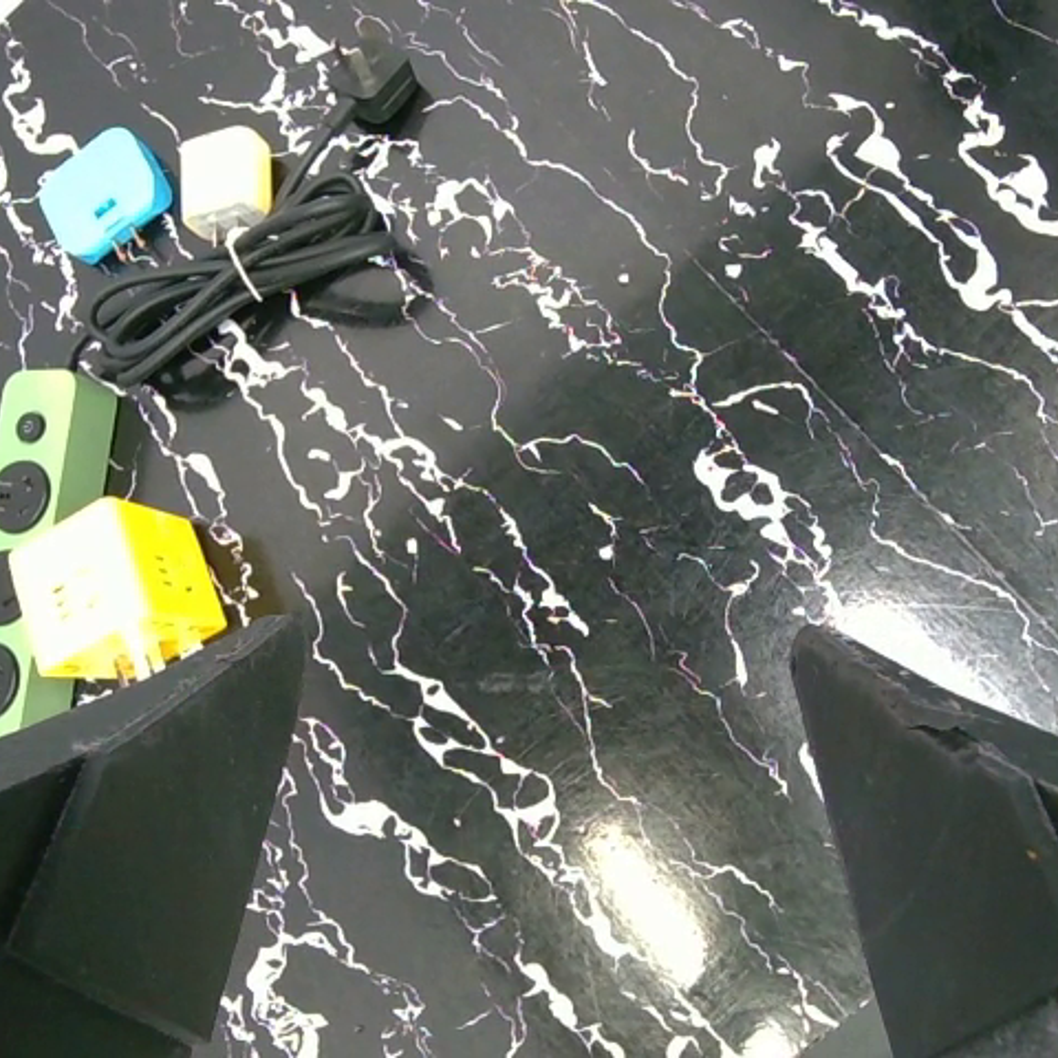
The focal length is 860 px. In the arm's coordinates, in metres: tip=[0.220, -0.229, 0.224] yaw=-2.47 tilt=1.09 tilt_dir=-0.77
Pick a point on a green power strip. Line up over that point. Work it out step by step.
Green power strip: at (9, 474)
Going straight down, the gripper lands at: (678, 690)
Gap right in the image ≈ -0.323 m
Gap up in the image ≈ 0.103 m
Image right, in the arm's axes = (cos(yaw), sin(yaw)) = (cos(-2.47), sin(-2.47)) = (-0.783, -0.622)
Image up, in the arm's axes = (-sin(yaw), cos(yaw)) = (0.622, -0.783)
Move = gap right × image right + gap up × image up = -0.323 × (-0.783, -0.622) + 0.103 × (0.622, -0.783) = (0.317, 0.120) m
New position = tip + move = (0.220, -0.229) + (0.317, 0.120) = (0.537, -0.109) m
Length of the move = √(0.317² + 0.120²) = 0.339 m
Lined up already (within 0.02 m)? 0.339 ≥ 0.02, so no
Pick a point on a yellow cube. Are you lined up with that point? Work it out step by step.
Yellow cube: at (113, 585)
Going straight down, the gripper lands at: (678, 690)
Gap right in the image ≈ -0.230 m
Gap up in the image ≈ 0.041 m
Image right, in the arm's axes = (cos(yaw), sin(yaw)) = (cos(-2.47), sin(-2.47)) = (-0.783, -0.622)
Image up, in the arm's axes = (-sin(yaw), cos(yaw)) = (0.622, -0.783)
Move = gap right × image right + gap up × image up = -0.230 × (-0.783, -0.622) + 0.041 × (0.622, -0.783) = (0.206, 0.111) m
New position = tip + move = (0.220, -0.229) + (0.206, 0.111) = (0.426, -0.118) m
Length of the move = √(0.206² + 0.111²) = 0.234 m
Lined up (within 0.02 m)? 0.234 ≥ 0.02, so no
